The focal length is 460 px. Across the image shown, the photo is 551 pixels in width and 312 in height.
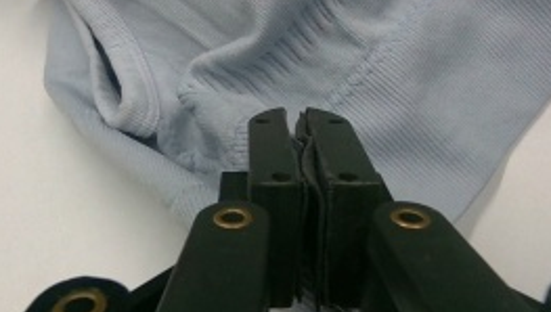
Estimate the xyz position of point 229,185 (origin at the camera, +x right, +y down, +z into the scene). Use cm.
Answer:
(-1.0, 0.6, 9.8)

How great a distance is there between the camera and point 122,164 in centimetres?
16.7

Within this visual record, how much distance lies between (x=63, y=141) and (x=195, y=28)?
0.078m

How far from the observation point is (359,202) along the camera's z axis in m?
0.085

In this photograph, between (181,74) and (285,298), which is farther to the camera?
(181,74)

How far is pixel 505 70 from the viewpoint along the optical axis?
163 mm

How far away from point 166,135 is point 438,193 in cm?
9.5

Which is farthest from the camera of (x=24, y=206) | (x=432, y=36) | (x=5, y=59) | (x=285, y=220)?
(x=5, y=59)

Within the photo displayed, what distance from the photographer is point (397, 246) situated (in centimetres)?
7.0

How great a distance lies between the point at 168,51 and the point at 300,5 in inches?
2.13

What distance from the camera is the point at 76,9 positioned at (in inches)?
7.39

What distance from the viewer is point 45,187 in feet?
0.610

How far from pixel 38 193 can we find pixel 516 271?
0.178 meters

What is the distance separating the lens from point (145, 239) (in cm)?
16.5

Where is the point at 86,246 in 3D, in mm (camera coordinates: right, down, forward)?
(-71, 34, 168)

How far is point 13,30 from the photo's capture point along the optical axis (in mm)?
247

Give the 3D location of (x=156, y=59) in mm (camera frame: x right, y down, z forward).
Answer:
(-46, -37, 175)

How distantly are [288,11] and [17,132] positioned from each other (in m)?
0.136

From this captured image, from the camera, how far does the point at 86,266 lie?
163 mm

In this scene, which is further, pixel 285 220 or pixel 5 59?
pixel 5 59

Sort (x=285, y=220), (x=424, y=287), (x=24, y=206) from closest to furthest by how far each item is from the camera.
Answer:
(x=424, y=287)
(x=285, y=220)
(x=24, y=206)

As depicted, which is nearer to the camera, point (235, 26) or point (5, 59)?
point (235, 26)

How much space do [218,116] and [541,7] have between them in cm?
12.4
